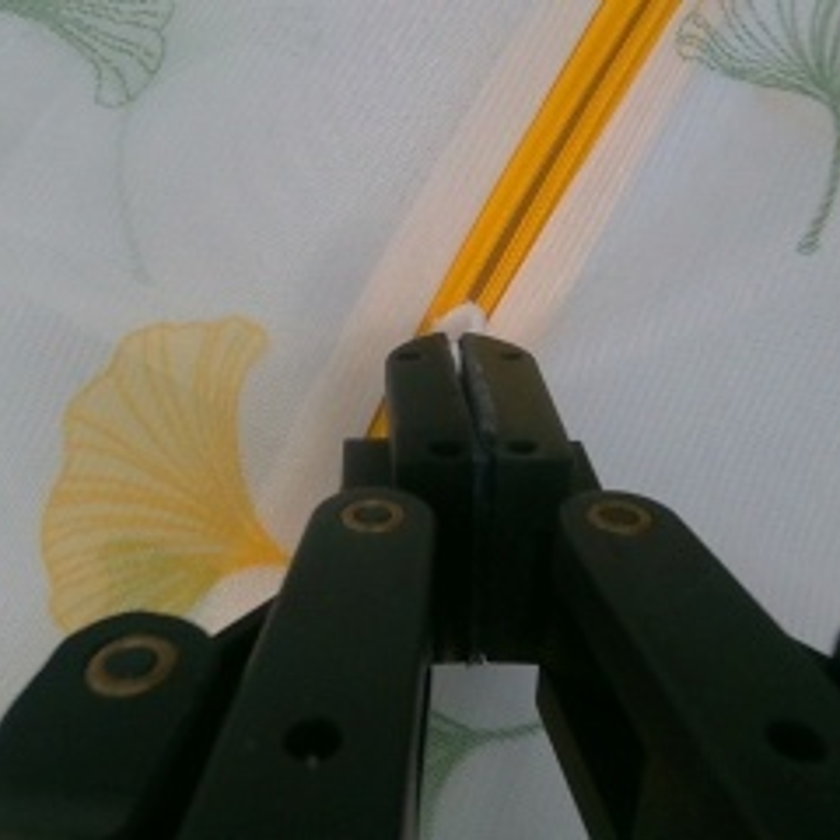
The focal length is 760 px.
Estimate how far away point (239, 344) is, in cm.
11.5
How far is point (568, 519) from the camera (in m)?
0.073
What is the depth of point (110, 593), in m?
0.106
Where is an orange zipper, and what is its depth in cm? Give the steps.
Location: (554, 159)
Edges: (514, 147), (572, 181)
Size in the image = √((572 - 514)² + (181 - 147)²) = 67 px
Physical size ≈ 1.1 cm
Distance from the camera = focal length · physical size / size in the image = 760 · 1.1 / 67 = 12.5 cm
